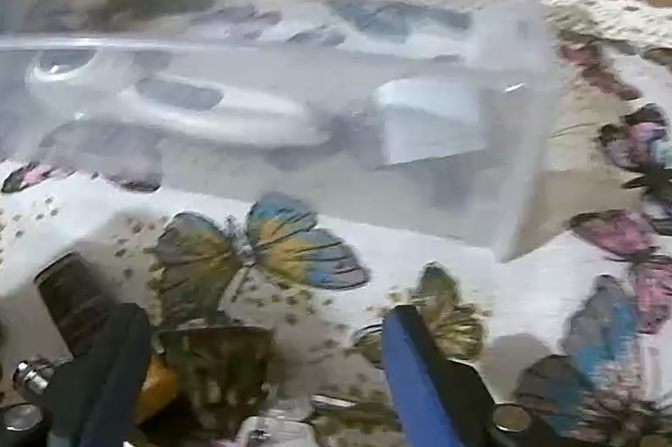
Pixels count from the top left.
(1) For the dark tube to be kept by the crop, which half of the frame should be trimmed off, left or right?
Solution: right
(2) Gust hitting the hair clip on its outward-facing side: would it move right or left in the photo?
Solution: right
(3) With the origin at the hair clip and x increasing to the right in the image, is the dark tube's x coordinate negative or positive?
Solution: negative
